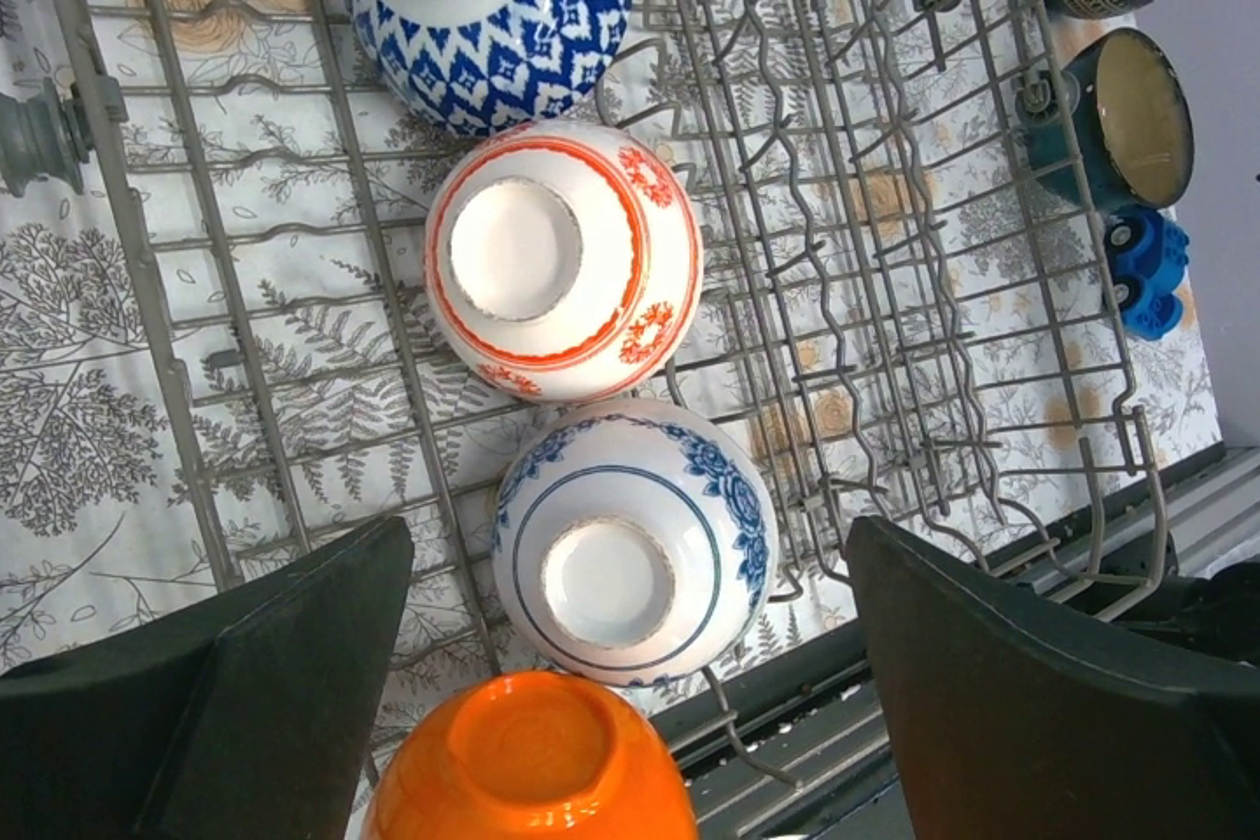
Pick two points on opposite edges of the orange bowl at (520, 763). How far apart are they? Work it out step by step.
Real span ≈ 9.0 cm
Edge pixels: (396, 755), (671, 755)
Apparent span = 671 - 396 = 275 px
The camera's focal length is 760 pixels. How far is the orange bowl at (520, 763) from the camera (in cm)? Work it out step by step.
Distance = focal length · real span / apparent span = 760 · 9.0 / 275 = 24.9 cm
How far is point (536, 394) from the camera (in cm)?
29.0
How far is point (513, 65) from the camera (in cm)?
27.2
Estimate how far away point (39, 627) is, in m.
0.25
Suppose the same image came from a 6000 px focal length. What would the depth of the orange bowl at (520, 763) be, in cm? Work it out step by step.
Distance = focal length · real span / apparent span = 6000 · 9.0 / 275 = 196.4 cm
